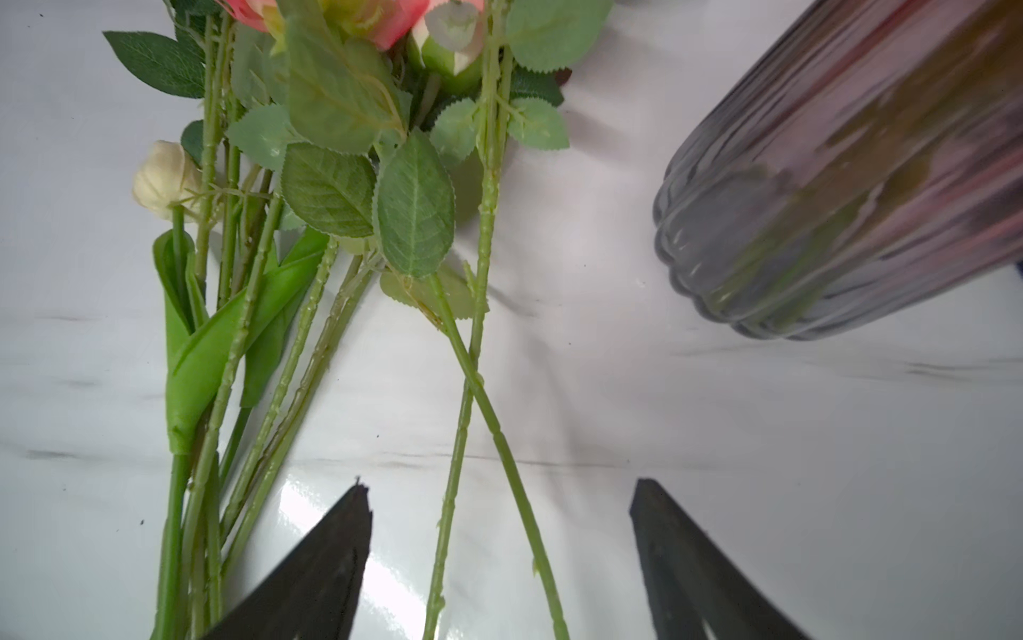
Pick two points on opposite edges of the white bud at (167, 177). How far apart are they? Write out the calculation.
Physical size ≈ 4.0 cm
Edge pixels: (163, 218), (172, 142)
Size in pixels = √((172 - 163)² + (218 - 142)²) = 77 px
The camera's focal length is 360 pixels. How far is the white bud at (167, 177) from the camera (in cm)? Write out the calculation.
Distance from the camera = focal length × physical size / size in pixels = 360 × 4.0 / 77 = 18.7 cm
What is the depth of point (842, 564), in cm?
15.1
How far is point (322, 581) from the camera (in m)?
0.07
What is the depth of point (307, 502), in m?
0.18
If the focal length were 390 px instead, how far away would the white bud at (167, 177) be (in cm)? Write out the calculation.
Distance from the camera = focal length × physical size / size in pixels = 390 × 4.0 / 77 = 20.3 cm
